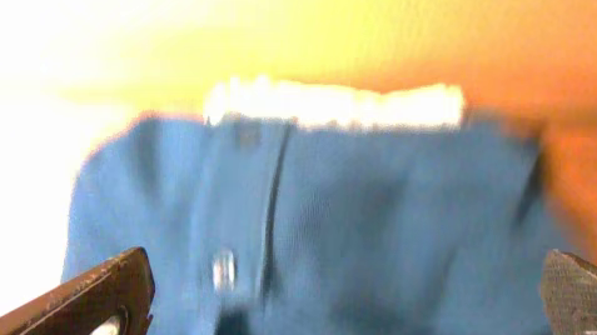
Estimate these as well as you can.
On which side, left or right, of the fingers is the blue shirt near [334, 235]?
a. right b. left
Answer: b.
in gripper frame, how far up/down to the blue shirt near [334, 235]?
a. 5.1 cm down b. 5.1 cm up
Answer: a.
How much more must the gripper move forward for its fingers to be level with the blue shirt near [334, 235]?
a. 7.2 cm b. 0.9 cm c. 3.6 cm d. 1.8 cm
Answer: a.
